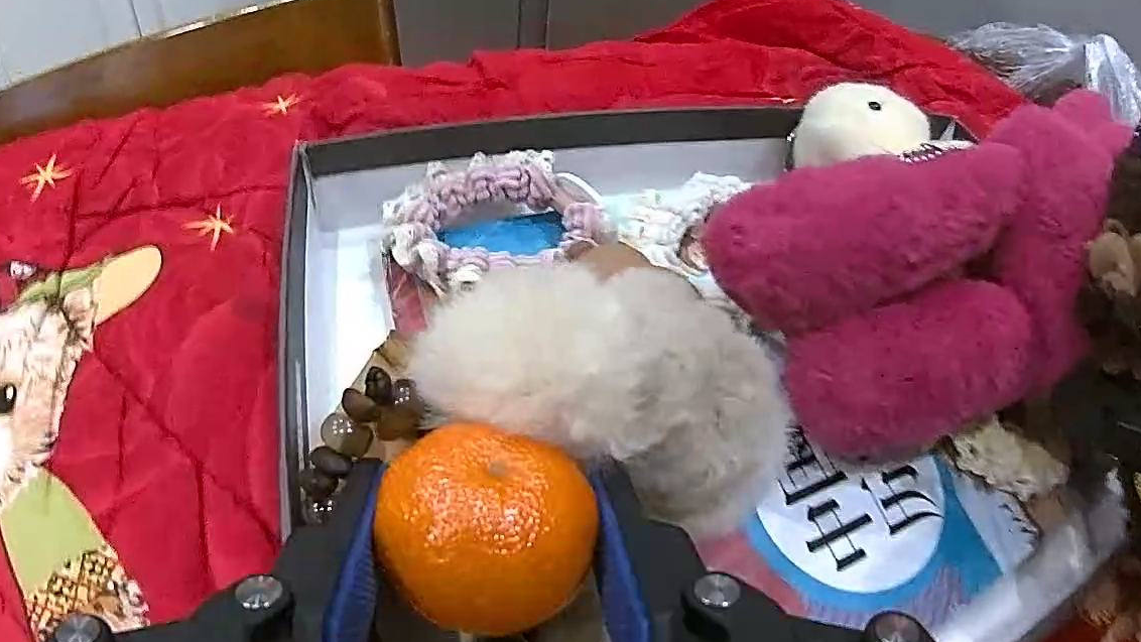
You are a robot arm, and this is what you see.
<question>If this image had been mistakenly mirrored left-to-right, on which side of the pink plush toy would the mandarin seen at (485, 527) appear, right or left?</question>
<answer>right</answer>
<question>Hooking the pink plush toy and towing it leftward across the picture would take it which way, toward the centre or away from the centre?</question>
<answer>toward the centre</answer>
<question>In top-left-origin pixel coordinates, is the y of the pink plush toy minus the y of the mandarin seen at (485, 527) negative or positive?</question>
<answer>negative</answer>
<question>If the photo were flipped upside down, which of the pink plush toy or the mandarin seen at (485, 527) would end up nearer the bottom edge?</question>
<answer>the pink plush toy</answer>
